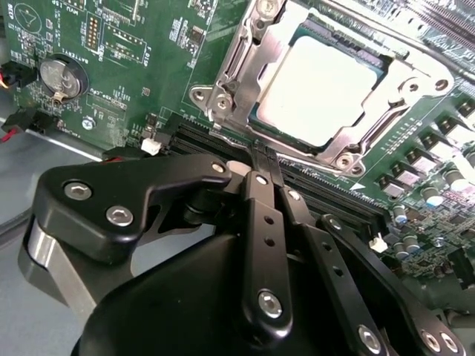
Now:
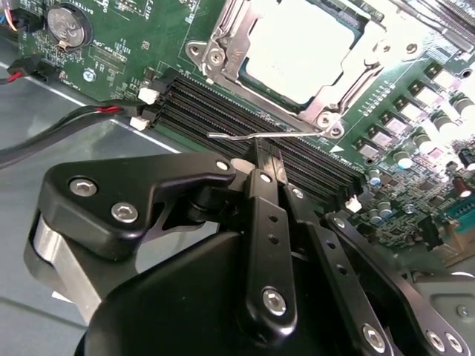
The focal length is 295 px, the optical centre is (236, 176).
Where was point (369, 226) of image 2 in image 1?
[394, 259]
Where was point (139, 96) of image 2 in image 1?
[143, 147]
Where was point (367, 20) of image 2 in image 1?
[391, 59]
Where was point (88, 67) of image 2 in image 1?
[87, 115]
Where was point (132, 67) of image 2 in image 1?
[133, 113]
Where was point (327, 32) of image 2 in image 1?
[346, 74]
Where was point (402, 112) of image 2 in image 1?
[431, 151]
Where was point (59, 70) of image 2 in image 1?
[57, 119]
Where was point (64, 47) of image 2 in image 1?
[60, 98]
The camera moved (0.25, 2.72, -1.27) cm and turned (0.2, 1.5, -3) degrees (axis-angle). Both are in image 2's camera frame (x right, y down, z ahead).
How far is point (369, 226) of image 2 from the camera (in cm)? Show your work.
Match in image 1: (394, 259)
Lens distortion: small
Corrected for the turn = (394, 259) rotated by (-0.2, -1.5, 3) degrees = (380, 267)
Disparity in y = 267 − 226 = 41 px
Pixels from centre = 267 − 176 = 91 px
Depth = (focal length × move down − pixels from centre × move ahead) ÷ disparity = (295 × 2.72 − 91 × (-1.27)) ÷ 41 = (802.4 − (-115.57)) ÷ 41 = 917.97 ÷ 41 = 22.4 cm
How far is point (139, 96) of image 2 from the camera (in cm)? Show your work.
Match in image 1: (143, 147)
Lens distortion: small
Corrected for the turn = (143, 147) rotated by (-0.2, -1.5, 3) degrees = (136, 143)
Disparity in y = 143 − 96 = 47 px
Pixels from centre = 143 − 176 = -33 px
Depth = (focal length × move down − pixels from centre × move ahead) ÷ disparity = (295 × 2.72 − (-33) × (-1.27)) ÷ 47 = (802.4 − 41.91) ÷ 47 = 760.49 ÷ 47 = 16.2 cm
